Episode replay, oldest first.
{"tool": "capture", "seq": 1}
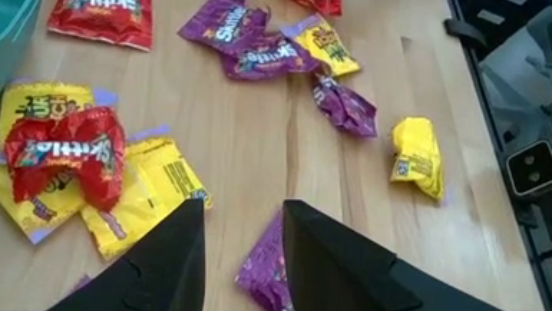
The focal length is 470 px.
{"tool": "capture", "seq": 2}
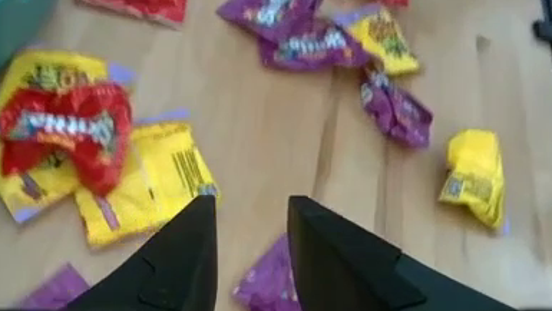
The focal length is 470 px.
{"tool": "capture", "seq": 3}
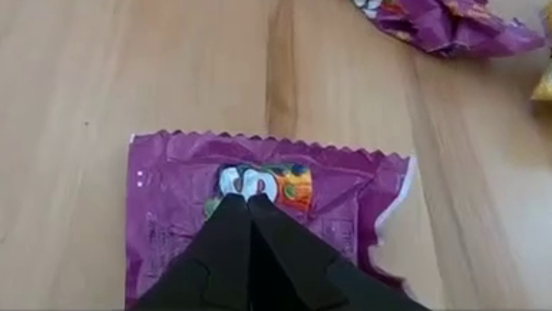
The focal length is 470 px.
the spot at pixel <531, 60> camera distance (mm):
194
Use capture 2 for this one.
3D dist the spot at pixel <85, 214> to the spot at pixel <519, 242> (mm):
314
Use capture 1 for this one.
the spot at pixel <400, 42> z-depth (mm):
542
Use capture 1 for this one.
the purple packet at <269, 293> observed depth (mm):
295
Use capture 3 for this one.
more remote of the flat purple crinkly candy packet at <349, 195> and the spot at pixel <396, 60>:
spot at pixel <396, 60>
